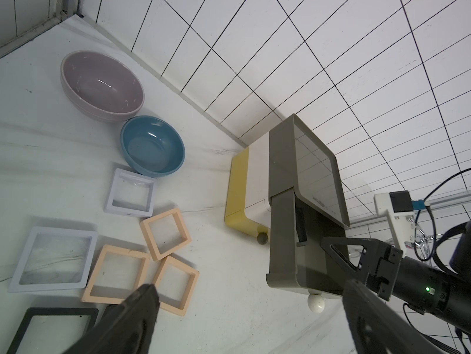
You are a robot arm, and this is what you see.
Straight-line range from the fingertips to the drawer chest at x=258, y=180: 35 centimetres.
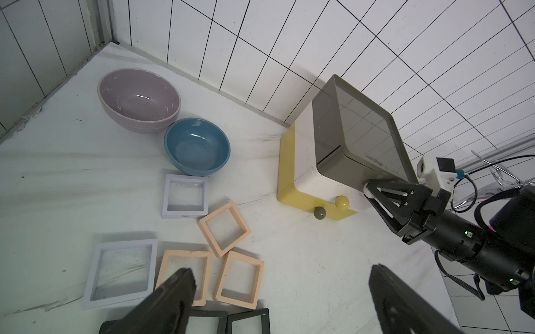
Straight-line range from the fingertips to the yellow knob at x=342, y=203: 32 centimetres.
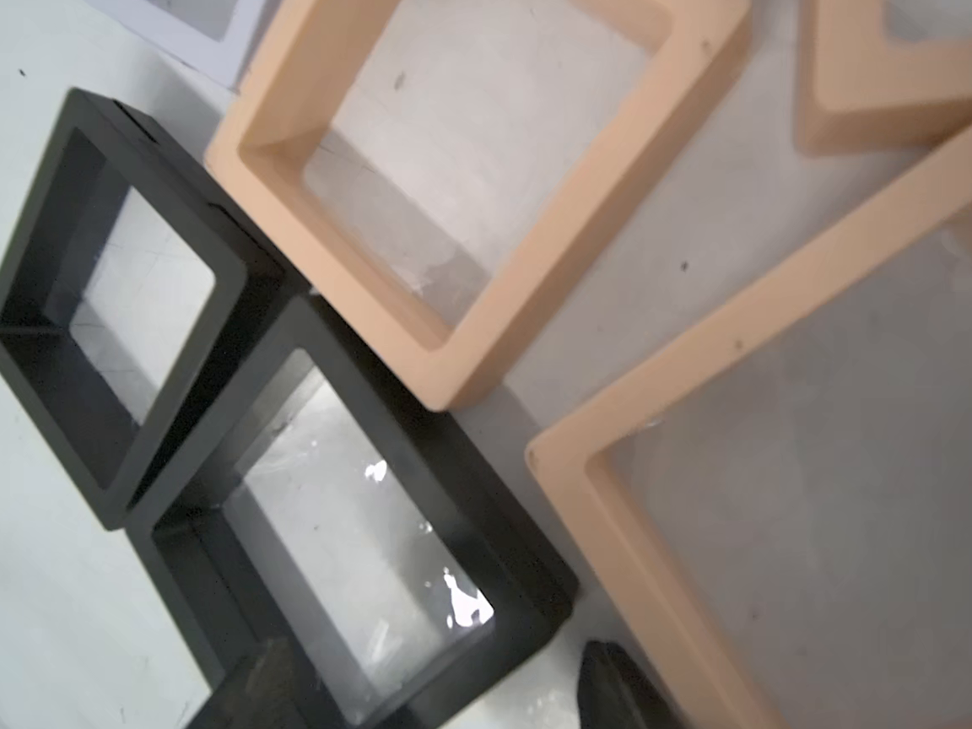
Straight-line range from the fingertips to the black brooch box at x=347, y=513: 4 centimetres.
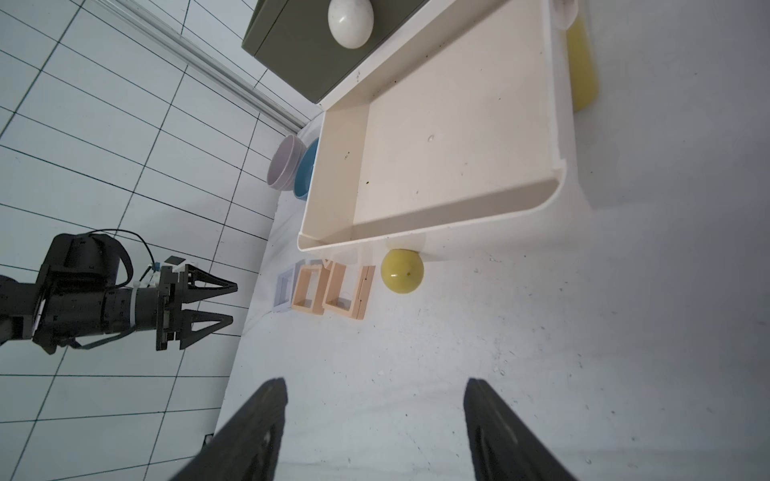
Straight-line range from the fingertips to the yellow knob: 8 centimetres.
